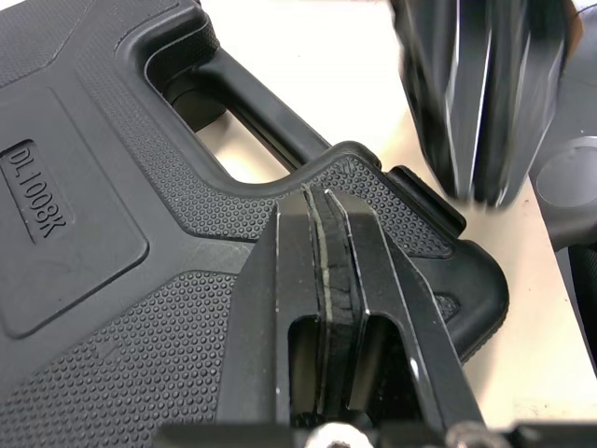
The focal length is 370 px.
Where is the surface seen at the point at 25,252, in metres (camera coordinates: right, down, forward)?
(-0.084, 0.010, 0.110)

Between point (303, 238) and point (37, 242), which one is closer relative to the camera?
point (303, 238)

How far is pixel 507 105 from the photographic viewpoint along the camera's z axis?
0.08m

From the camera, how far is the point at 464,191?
0.303ft

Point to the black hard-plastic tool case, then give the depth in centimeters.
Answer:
(103,234), 11.1 centimeters

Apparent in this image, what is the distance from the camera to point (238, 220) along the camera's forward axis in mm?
108

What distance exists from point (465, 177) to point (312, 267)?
0.171 feet

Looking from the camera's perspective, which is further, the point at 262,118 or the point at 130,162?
the point at 262,118

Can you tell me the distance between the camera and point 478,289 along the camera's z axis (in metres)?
0.10

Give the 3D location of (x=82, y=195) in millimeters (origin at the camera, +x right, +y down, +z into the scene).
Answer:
(-71, -8, 120)

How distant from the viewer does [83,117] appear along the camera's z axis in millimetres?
138

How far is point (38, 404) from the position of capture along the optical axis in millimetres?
89

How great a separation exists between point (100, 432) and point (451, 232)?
0.346 feet

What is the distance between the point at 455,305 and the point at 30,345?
0.374 ft

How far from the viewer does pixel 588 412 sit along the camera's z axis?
12.4 centimetres

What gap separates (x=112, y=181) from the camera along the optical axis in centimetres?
12.1

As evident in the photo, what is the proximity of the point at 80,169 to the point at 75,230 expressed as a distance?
0.081 ft

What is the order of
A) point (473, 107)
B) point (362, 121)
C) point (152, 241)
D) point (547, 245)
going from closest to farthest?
point (473, 107) < point (152, 241) < point (547, 245) < point (362, 121)
